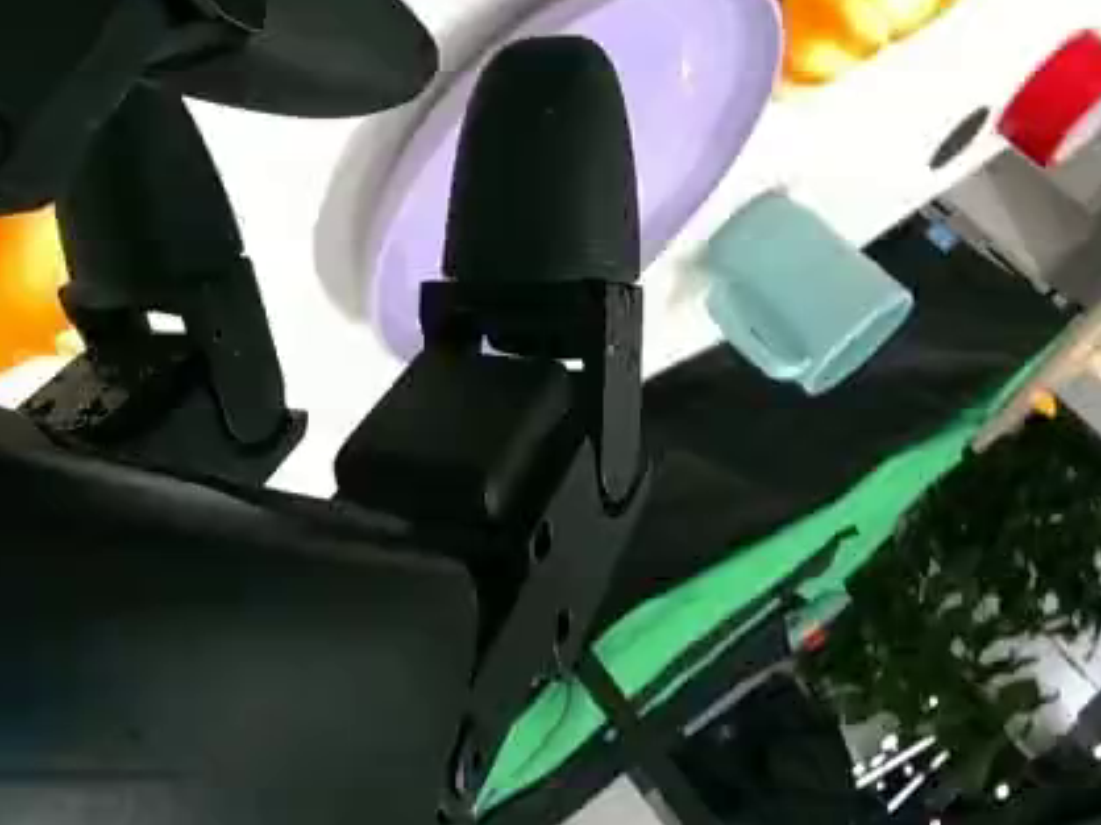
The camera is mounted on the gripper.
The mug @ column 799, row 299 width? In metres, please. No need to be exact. about 0.09m
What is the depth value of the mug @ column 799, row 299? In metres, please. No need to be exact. about 0.57m
